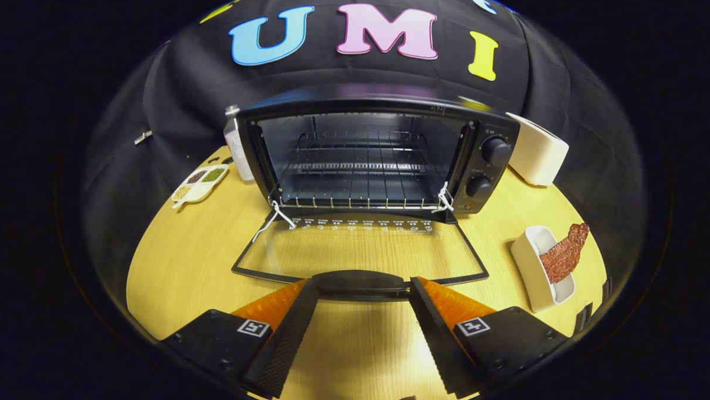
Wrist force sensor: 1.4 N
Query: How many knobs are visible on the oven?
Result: Two knobs are visible on the oven.
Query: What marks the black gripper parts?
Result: Square black-and-white tags
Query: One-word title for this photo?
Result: Kitchen
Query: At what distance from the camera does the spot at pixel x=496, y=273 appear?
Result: Approx. 182 mm.
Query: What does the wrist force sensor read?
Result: The wrist force sensor reads 1.4 N.
